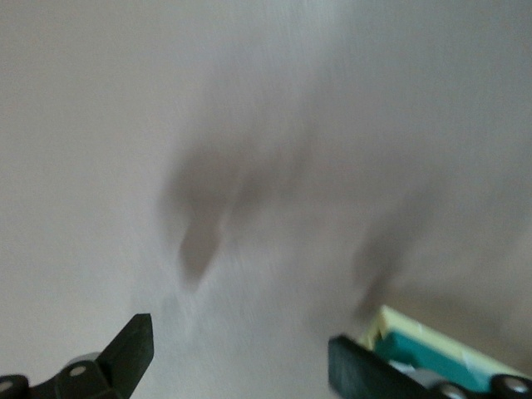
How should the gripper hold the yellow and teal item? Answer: Gently but firmly, so it doesn't slip.
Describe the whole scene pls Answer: Most of the frame is a plain greyish-white surface with soft, dark shadows across the middle and right. Black gripper fingers come in from the two bottom corners. A pale yellow and teal object is partly visible by the right finger, cut off by the frame edge.
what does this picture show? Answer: A wrist camera view of a plain pale surface with blurry shadows on it, two black gripper fingers at the bottom, and a yellow and teal item by the right one.
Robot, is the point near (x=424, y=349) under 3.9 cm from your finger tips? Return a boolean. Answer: False
